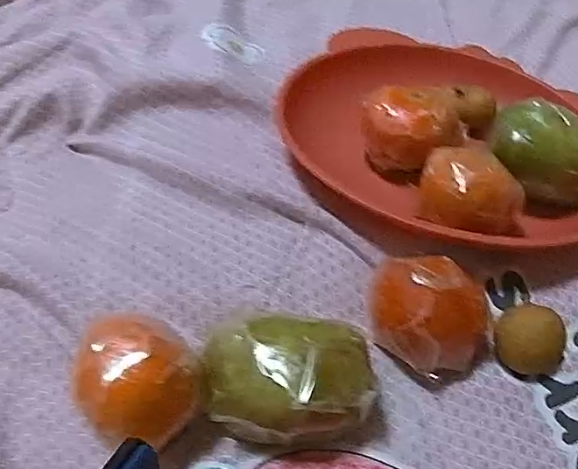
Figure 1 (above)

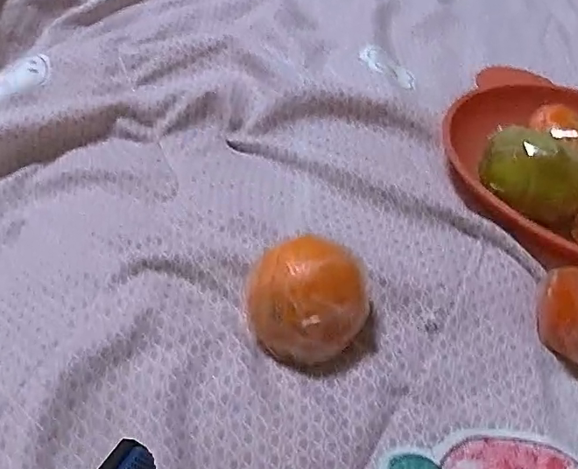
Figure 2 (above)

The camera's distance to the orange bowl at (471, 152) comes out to 24.4 cm.
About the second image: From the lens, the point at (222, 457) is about 15.6 cm away.
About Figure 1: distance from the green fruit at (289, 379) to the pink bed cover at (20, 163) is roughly 17.8 cm
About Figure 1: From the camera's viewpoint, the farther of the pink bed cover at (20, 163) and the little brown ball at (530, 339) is the pink bed cover.
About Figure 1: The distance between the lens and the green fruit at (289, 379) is 14.1 cm.
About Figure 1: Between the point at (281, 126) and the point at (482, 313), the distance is 10.9 cm.
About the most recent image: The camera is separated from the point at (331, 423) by 16.2 cm.
